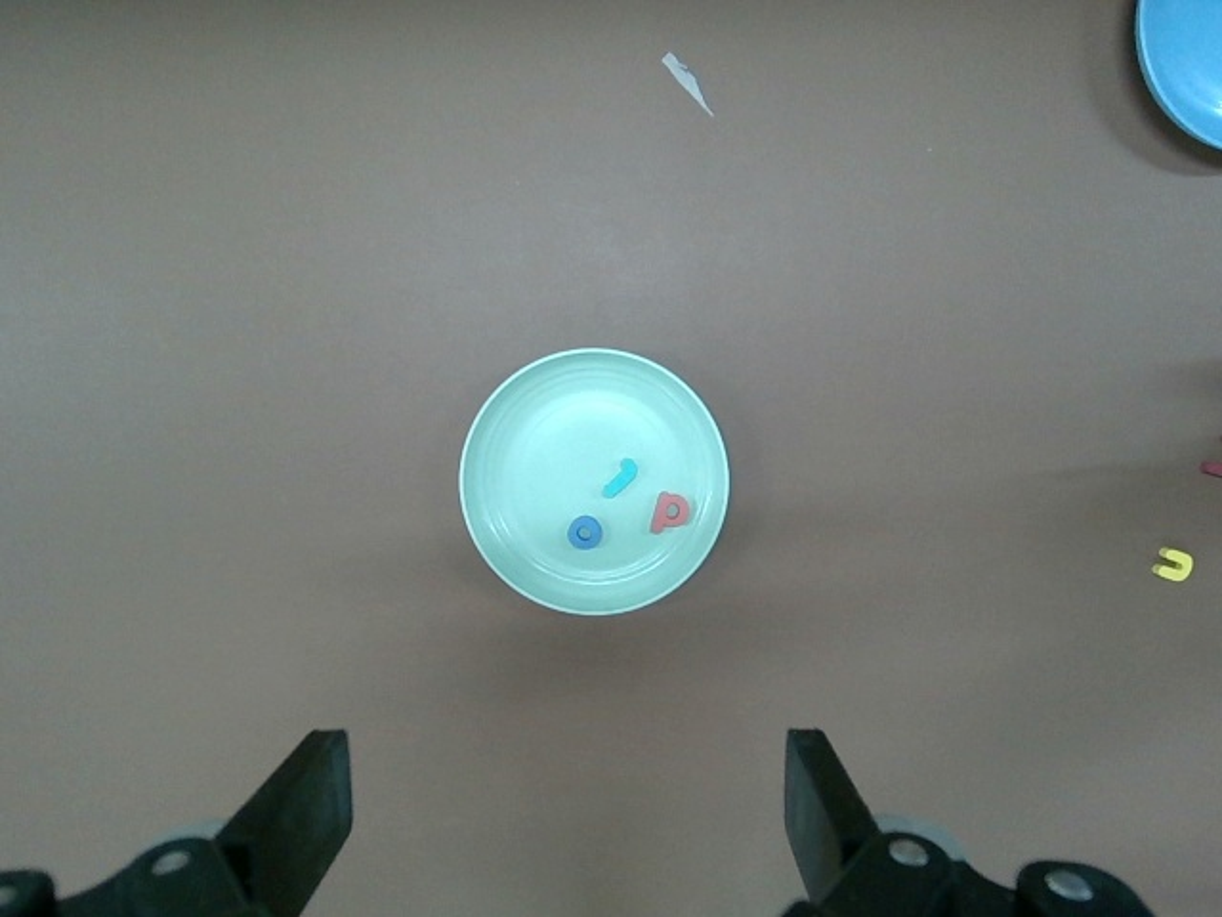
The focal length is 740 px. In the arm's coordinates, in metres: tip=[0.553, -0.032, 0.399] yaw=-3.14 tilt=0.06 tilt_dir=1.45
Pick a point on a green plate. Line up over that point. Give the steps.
Green plate: pixel (596, 469)
Where the gripper would land: (607, 469)
Error right in the image ≈ -0.009 m
Error up in the image ≈ 0.000 m
Image right, in the arm's axes = (cos(yaw), sin(yaw)) = (cos(-3.14), sin(-3.14)) = (-1.000, -0.002)
Image up, in the arm's axes = (-sin(yaw), cos(yaw)) = (0.002, -1.000)
Move = error right * image right + error up * image up = -0.009 * (-1.000, -0.002) + 0.000 * (0.002, -1.000) = (0.009, 0.000) m
Target = tip + move = (0.553, -0.032) + (0.009, 0.000) = (0.562, -0.032) m
Length of the move = sqrt(0.009^2 + 0.000^2) = 0.009 m
Lined up before moving (within 0.02 m)? 0.009 < 0.02, so yes
